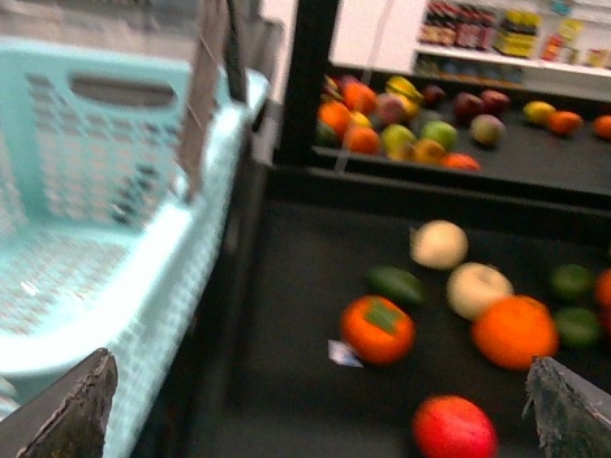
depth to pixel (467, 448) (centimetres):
51.3
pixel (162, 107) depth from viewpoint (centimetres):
49.4
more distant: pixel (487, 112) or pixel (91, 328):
pixel (487, 112)
